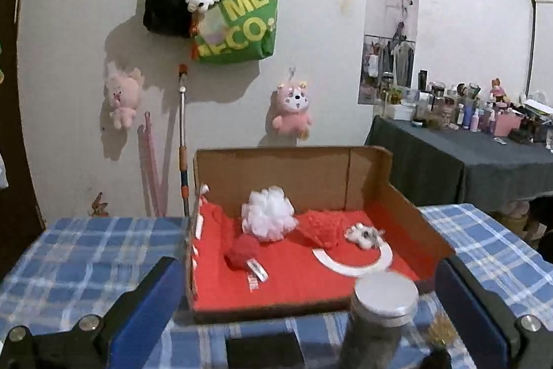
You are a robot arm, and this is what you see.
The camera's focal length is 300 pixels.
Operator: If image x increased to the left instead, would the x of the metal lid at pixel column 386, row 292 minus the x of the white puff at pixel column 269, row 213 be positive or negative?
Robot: negative
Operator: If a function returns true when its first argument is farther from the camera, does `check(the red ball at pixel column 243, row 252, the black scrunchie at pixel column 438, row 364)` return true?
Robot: yes
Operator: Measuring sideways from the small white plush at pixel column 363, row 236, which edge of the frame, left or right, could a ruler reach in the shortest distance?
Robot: right
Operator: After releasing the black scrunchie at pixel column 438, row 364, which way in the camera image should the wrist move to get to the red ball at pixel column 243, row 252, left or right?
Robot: left
